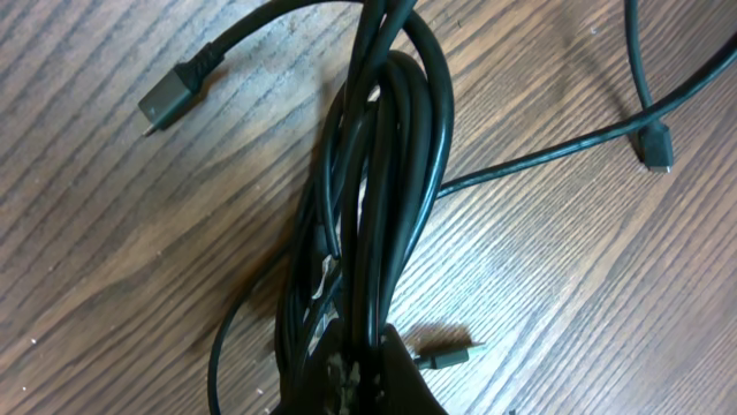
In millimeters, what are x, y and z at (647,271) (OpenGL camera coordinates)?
(160, -36, -213)

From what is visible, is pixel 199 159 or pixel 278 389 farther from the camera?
pixel 278 389

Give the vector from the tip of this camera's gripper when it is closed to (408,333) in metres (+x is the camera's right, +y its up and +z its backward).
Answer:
(0.020, -0.027, -0.085)

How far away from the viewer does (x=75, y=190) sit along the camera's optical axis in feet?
0.45

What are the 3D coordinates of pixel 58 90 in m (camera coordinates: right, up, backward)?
(-0.109, 0.041, -0.130)

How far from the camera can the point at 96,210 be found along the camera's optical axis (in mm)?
139

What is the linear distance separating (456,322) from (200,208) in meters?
0.13

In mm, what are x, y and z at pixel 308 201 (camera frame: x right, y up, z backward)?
(-25, 3, -152)

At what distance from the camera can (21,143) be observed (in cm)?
12.9

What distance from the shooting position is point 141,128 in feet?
0.45

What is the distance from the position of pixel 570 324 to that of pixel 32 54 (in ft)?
0.87

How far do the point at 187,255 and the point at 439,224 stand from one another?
109 mm

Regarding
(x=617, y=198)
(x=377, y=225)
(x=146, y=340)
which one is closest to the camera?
(x=377, y=225)

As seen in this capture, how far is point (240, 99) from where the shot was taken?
0.14m

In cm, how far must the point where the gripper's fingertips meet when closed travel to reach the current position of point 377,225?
3.3

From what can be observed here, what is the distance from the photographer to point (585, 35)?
17.7cm

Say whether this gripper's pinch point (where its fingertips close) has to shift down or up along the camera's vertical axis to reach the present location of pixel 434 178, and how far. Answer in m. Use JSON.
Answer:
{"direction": "up", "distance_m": 0.040}

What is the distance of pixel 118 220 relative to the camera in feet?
0.46

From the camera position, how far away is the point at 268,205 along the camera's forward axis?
154mm

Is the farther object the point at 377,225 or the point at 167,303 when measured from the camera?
the point at 167,303

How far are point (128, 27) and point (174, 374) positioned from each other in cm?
13.6

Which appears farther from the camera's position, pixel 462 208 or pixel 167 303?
pixel 462 208

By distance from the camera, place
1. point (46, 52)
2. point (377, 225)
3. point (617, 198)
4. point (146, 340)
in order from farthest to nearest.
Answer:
point (617, 198)
point (146, 340)
point (46, 52)
point (377, 225)

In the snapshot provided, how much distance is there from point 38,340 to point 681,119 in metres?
0.32

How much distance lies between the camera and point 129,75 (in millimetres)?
134

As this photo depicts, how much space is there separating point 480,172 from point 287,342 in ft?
0.37

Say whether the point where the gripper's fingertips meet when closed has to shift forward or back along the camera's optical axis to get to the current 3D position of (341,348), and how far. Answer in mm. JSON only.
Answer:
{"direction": "back", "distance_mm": 19}
